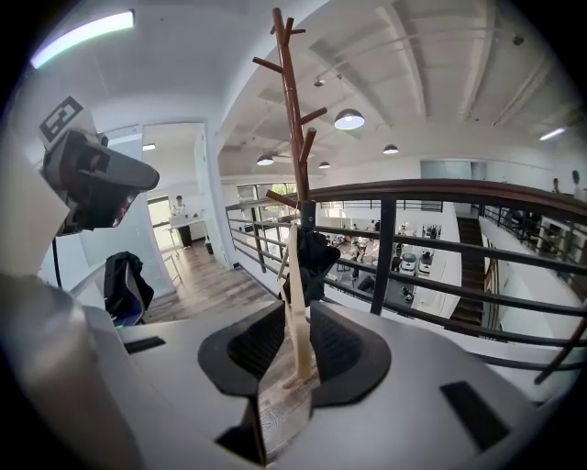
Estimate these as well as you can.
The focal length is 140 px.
the spot at (x=193, y=196) camera distance: 3.65 metres
distance between the coat rack at (x=295, y=118) and the spot at (x=406, y=131): 6.04 metres
range to the coat rack at (x=295, y=118): 0.28 metres
the spot at (x=344, y=209) z-depth: 6.79 metres
closer: the spot at (x=334, y=208) or the spot at (x=260, y=195): the spot at (x=260, y=195)
the spot at (x=406, y=131) depth (from camera): 3.44 metres
the spot at (x=299, y=138) z-depth: 0.29 metres
lens-to-spot at (x=177, y=224) distance: 3.16 metres
